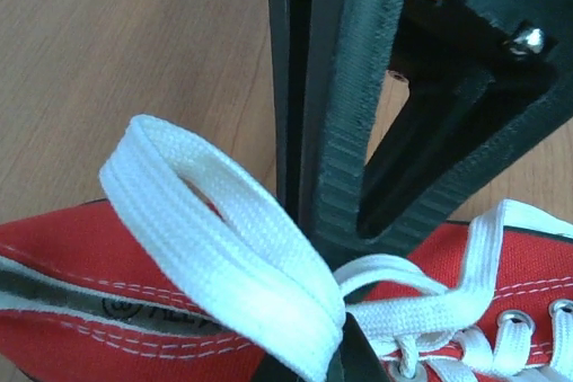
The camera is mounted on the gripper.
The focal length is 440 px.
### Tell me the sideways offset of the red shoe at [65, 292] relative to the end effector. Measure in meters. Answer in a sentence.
Measured left/right from the fingertips, the red shoe at [65, 292] sits 0.061 m left.

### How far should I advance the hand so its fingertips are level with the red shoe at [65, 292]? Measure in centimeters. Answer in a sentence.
The fingertips would come level with the red shoe at [65, 292] after a forward move of 1.1 cm.

